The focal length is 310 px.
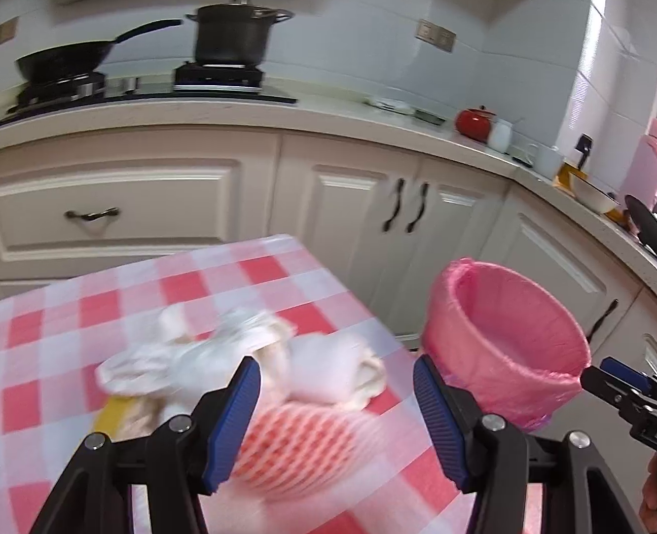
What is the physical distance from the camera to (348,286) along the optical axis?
78.5cm

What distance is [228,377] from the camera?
17.6 cm

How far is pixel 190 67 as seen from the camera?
55.3 centimetres

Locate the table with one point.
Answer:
(34, 357)

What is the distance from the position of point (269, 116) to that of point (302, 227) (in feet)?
0.819

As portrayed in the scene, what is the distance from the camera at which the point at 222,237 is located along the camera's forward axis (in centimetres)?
60.8

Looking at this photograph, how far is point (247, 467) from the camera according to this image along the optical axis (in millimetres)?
154

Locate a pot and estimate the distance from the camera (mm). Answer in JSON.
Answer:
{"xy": [233, 32], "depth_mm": 542}

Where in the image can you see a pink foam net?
(298,443)

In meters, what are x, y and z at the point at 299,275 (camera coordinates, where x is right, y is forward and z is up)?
(-0.041, 0.436, -0.011)

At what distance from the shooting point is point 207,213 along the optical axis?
565 millimetres

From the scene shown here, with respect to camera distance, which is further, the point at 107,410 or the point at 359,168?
the point at 359,168

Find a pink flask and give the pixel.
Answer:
(653,164)

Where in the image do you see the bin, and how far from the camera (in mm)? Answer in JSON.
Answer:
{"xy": [506, 336], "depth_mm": 469}

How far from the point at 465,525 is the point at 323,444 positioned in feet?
0.538

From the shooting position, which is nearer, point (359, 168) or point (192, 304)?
point (192, 304)

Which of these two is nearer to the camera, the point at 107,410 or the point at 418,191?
the point at 107,410

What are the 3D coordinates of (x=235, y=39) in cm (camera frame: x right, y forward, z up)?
(-21.4, 55.5, 52.5)

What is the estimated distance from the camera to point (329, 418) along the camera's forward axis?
0.189 metres

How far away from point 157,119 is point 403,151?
0.464 meters

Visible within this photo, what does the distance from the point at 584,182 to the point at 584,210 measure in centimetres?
6.6

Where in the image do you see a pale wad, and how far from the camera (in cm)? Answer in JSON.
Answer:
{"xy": [333, 372], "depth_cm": 21.7}

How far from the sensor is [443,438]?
79 mm
